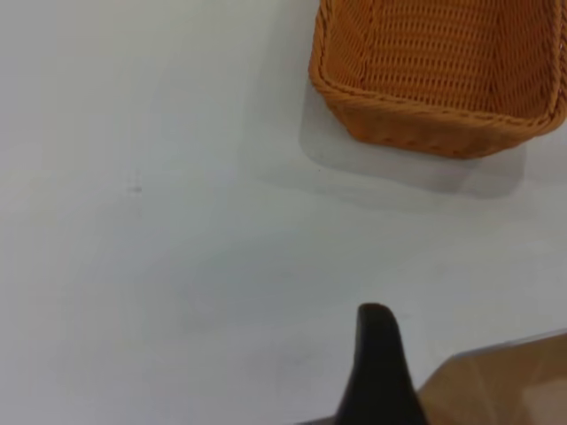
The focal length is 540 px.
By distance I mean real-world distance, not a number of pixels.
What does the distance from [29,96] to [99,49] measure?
0.085 meters

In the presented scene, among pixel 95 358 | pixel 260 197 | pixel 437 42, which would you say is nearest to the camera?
pixel 95 358

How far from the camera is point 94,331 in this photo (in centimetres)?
43.3

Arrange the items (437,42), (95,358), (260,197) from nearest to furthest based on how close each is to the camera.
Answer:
1. (95,358)
2. (260,197)
3. (437,42)

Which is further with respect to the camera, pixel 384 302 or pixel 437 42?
pixel 437 42

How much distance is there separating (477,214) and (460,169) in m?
0.046

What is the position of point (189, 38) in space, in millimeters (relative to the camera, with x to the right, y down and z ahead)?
(-104, -187, 564)

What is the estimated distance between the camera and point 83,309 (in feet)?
1.448

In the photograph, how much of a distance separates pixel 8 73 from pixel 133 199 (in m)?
0.204

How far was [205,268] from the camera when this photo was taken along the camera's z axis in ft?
1.485

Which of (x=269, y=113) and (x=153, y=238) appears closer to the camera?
(x=153, y=238)

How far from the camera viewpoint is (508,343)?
42.1 cm

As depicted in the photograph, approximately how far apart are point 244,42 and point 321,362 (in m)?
0.332

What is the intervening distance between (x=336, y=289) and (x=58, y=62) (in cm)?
36.6

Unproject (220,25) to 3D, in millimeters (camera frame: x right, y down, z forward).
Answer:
(-73, -203, 571)

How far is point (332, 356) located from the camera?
0.333ft

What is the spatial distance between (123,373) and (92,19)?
1.237 feet

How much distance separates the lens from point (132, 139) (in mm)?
511

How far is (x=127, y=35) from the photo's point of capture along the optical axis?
569 mm

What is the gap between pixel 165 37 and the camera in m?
0.566

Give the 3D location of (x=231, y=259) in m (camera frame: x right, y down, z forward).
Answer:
(-0.049, 0.034, 0.455)

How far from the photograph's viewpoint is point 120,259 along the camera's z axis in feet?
1.506

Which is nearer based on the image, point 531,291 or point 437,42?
point 531,291
